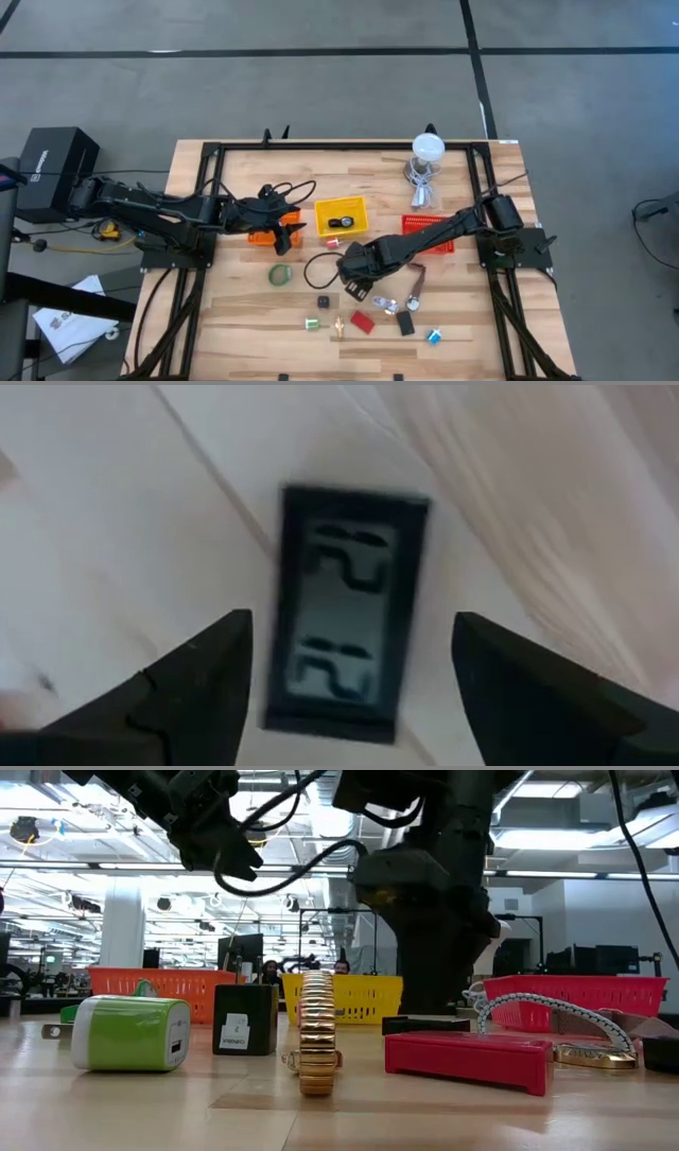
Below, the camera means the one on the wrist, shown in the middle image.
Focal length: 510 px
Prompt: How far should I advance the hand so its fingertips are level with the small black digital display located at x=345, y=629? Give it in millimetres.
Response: 12 millimetres

